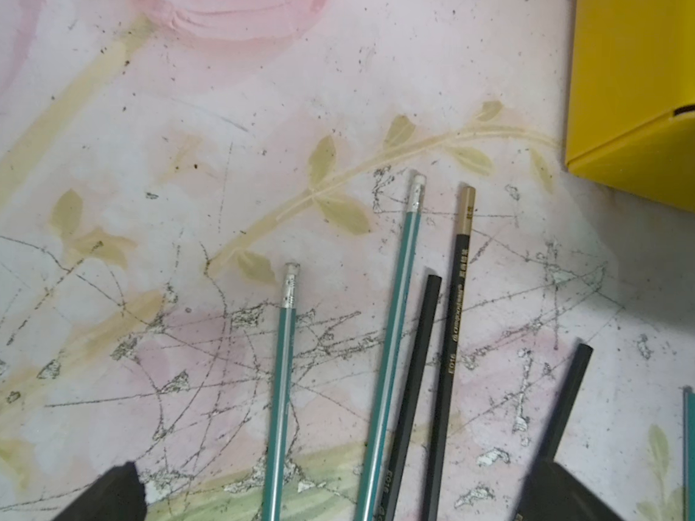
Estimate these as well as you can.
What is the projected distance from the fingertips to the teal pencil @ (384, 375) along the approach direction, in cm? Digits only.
8.5

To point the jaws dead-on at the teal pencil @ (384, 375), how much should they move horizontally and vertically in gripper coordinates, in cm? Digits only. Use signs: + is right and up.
[2.3, -4.4]

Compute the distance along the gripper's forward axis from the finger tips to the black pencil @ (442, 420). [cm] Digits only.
7.8

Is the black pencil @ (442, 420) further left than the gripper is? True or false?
false

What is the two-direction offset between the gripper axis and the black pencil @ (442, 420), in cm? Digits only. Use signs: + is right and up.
[5.1, -6.4]

